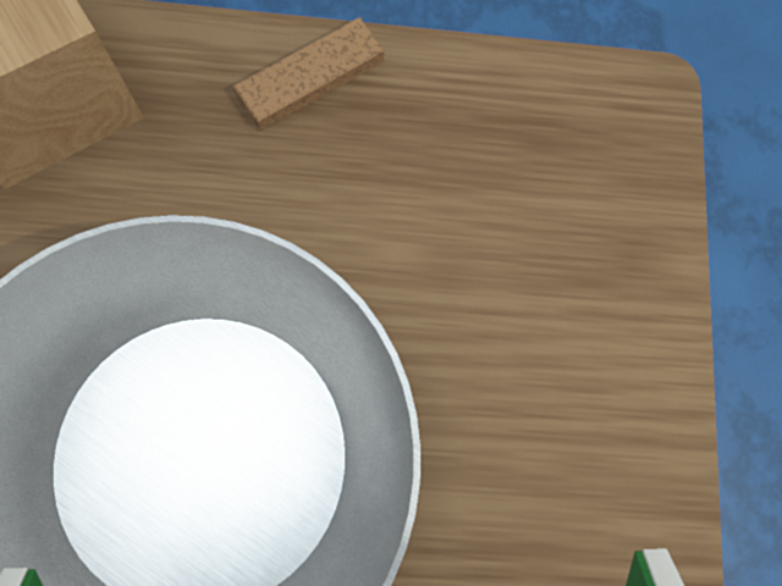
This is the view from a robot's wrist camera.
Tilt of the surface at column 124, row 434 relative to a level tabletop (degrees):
0
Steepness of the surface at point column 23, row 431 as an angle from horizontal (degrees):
58
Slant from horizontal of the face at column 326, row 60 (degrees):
0
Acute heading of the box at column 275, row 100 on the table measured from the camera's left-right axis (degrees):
34
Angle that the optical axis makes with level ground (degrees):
76
